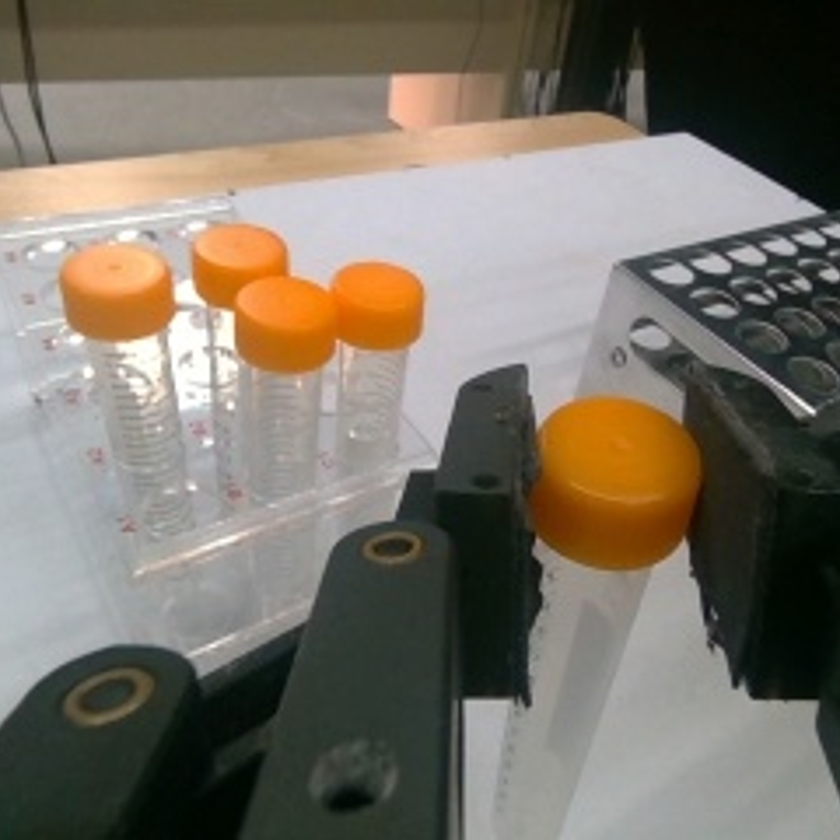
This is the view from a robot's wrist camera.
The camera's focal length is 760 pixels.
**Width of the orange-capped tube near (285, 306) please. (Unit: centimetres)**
1.6 centimetres

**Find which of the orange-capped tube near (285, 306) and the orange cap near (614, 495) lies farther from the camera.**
The orange-capped tube

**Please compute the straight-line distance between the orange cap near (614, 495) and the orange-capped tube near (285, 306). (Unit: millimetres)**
91 millimetres

